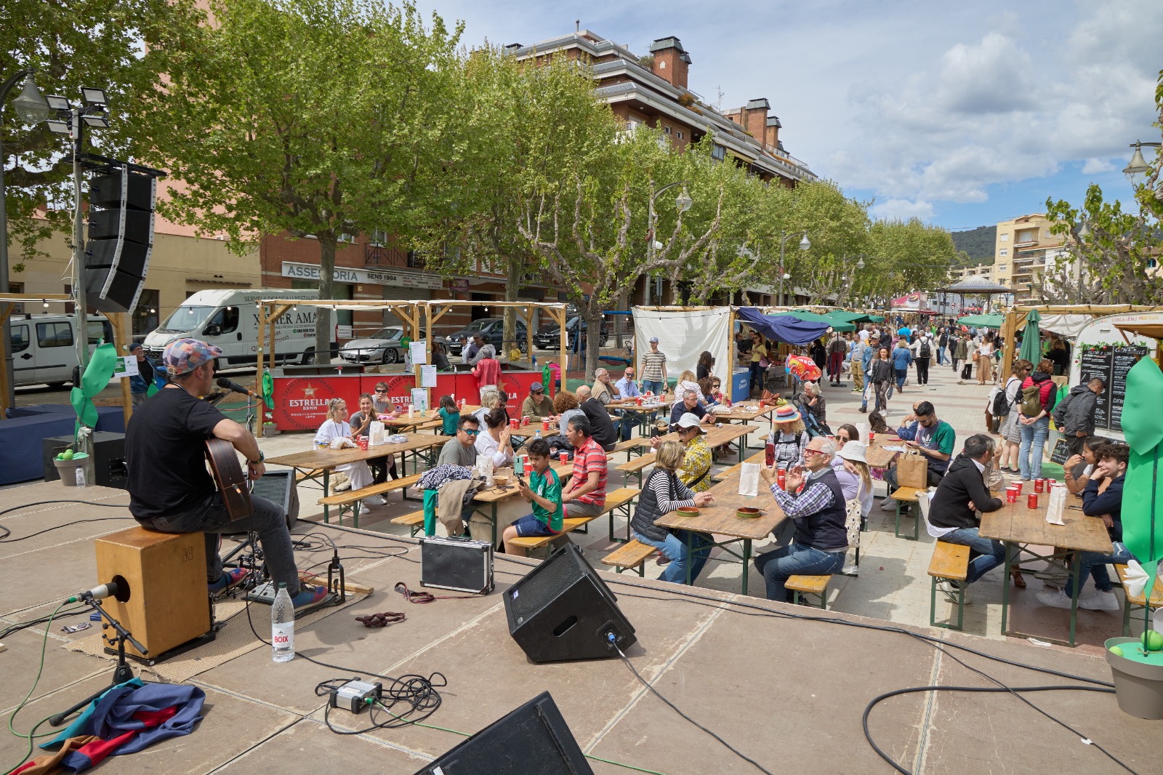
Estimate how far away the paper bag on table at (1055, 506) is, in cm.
601.2
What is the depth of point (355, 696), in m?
3.744
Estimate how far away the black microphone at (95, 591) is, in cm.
390.4
